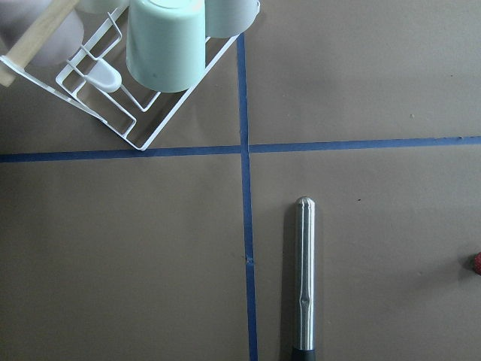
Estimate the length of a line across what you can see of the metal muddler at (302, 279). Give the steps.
True size ≈ 2.1 cm
Edges: (294, 279), (313, 279)
Size in pixels = 313 - 294 = 19 px
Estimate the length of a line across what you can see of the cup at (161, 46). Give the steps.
True size ≈ 6.9 cm
Edges: (126, 46), (204, 46)
Size in pixels = 204 - 126 = 78 px
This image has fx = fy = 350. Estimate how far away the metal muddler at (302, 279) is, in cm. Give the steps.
Depth = focal length × true size / size in pixels = 350 × 2.1 / 19 = 38.7 cm
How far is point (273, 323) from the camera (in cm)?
41.5
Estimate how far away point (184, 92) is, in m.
0.419
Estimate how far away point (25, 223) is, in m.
0.412
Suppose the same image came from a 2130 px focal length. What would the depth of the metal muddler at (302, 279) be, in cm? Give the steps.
Depth = focal length × true size / size in pixels = 2130 × 2.1 / 19 = 235.4 cm
